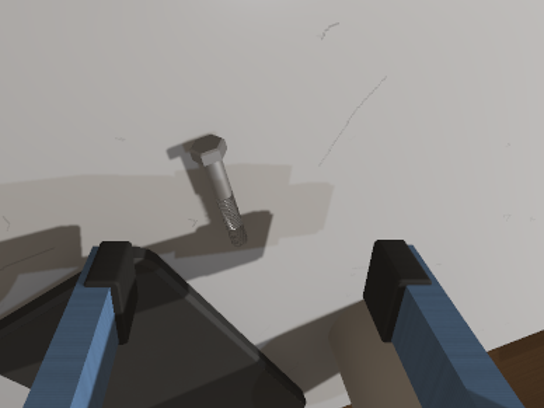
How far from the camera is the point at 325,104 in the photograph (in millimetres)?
124

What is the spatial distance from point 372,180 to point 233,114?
0.06m

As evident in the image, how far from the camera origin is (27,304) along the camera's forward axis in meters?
0.13

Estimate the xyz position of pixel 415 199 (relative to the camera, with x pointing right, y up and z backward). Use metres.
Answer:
(0.054, 0.003, -0.165)

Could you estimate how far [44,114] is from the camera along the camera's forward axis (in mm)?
97

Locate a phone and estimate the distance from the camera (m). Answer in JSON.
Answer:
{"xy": [163, 368], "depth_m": 0.170}

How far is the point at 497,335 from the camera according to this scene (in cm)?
26.4

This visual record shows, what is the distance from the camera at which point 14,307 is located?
0.444 ft

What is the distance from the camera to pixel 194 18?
9.5 centimetres

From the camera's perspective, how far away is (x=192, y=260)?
14.8cm

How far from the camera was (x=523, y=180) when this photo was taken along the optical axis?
17.7 cm

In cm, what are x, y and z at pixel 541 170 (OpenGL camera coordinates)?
(10.7, 1.5, -17.7)

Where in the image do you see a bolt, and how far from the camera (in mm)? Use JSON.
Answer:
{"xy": [212, 160], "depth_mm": 112}
